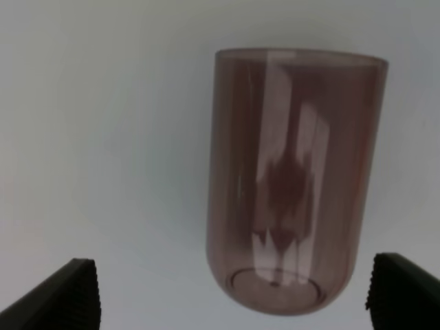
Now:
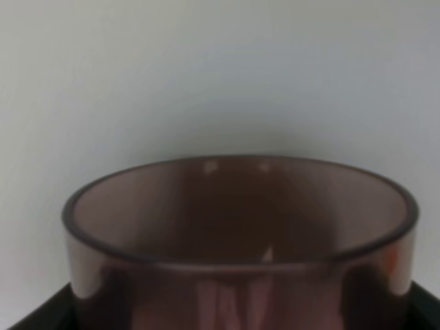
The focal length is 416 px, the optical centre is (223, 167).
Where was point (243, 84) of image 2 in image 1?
[272, 24]
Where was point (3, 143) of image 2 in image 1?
[130, 55]
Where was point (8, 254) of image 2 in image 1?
[126, 126]
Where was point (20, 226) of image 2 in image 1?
[135, 108]
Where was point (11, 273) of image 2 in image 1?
[127, 139]
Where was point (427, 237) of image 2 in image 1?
[389, 130]
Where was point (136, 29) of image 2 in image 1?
out of view
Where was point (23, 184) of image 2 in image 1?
[139, 82]
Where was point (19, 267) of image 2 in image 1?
[132, 134]
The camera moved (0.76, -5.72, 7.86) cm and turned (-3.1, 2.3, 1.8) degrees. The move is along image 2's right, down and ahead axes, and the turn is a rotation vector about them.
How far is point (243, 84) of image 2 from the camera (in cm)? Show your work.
Match in image 1: (272, 24)
Lens distortion: small
Corrected for the turn = (272, 24) rotated by (3.1, -2.3, -1.8) degrees = (251, -2)
Shift in y = -2 − 84 = -86 px
Pixels from centre = -2 − 167 = -169 px
Depth = (focal length × move down − pixels from centre × move ahead) ÷ shift = (416 × (-5.72) − (-169) × 7.86) ÷ (-86) = (-2379.52 − (-1328.34)) ÷ (-86) = -1051.18 ÷ (-86) = 12.2 cm
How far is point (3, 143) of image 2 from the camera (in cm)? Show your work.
Match in image 1: (130, 55)
Lens distortion: small
Corrected for the turn = (130, 55) rotated by (3.1, -2.3, -1.8) degrees = (107, 33)
Shift in y = 33 − 143 = -110 px
Pixels from centre = 33 − 167 = -134 px
Depth = (focal length × move down − pixels from centre × move ahead) ÷ shift = (416 × (-5.72) − (-134) × 7.86) ÷ (-110) = (-2379.52 − (-1053.24)) ÷ (-110) = -1326.28 ÷ (-110) = 12.1 cm
